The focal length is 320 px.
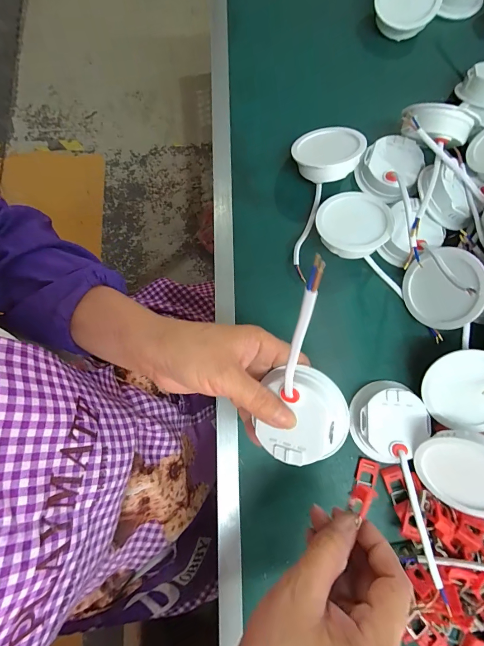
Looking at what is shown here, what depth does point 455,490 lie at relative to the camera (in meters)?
0.265

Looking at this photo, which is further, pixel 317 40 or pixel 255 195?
pixel 317 40

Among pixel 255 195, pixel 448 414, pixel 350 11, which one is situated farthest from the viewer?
pixel 350 11

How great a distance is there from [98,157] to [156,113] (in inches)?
11.56

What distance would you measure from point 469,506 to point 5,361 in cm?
35.6

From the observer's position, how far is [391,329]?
0.322 meters

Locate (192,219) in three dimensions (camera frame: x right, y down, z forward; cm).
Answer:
(-18.8, -39.0, 121.6)

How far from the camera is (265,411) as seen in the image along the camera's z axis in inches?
8.50

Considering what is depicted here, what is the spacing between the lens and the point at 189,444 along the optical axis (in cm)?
38.8

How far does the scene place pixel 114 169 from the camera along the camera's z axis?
4.112 ft

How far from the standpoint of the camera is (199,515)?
0.410 meters

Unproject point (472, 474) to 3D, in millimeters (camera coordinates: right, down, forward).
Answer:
(180, 118, 250)

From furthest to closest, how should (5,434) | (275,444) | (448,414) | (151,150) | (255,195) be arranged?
(151,150), (255,195), (448,414), (275,444), (5,434)

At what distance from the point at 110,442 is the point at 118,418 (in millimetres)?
24

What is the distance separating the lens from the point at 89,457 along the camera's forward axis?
0.220 metres

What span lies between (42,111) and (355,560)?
5.673 feet

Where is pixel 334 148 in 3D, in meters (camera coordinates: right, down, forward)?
(0.095, -0.179, 0.326)

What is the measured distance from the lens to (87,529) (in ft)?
0.709

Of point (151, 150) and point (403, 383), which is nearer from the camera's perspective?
point (403, 383)

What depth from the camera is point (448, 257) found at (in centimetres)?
27.9

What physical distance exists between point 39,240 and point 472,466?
15.41 inches

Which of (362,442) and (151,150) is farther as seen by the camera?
(151,150)

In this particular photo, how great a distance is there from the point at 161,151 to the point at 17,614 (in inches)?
54.15
